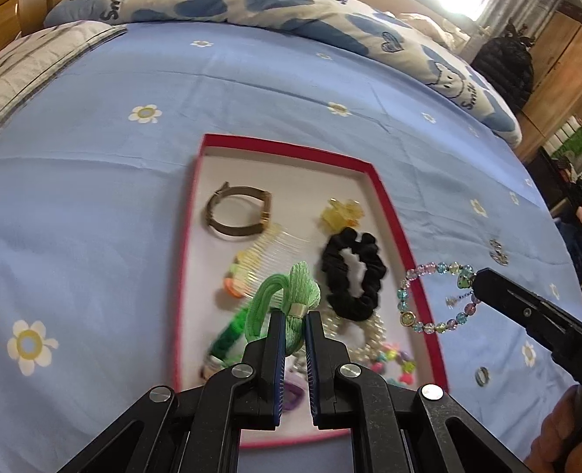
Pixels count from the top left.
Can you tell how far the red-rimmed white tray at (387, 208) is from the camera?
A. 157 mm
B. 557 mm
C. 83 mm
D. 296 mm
D
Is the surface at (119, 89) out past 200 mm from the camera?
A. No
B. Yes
B
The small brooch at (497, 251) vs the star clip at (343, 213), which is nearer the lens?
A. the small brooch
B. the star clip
B
